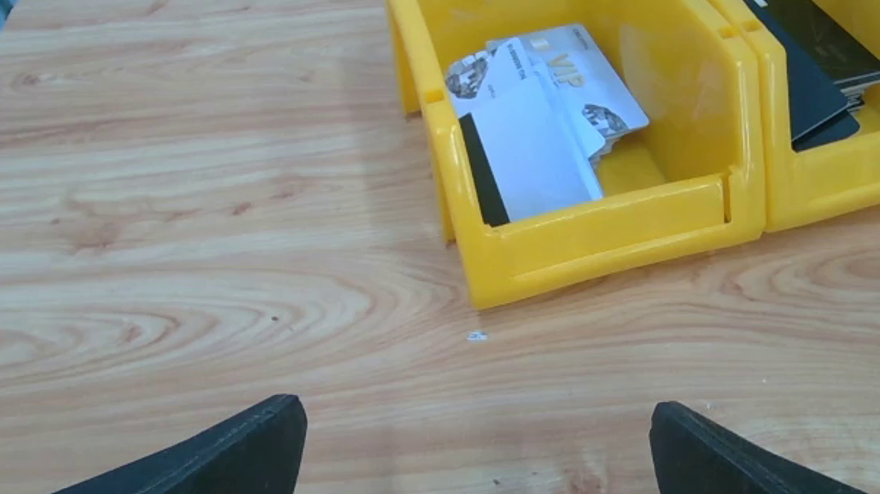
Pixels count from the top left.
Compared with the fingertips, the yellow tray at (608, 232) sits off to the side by 5.0 centimeters to the right.
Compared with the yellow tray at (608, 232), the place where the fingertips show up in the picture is lower.
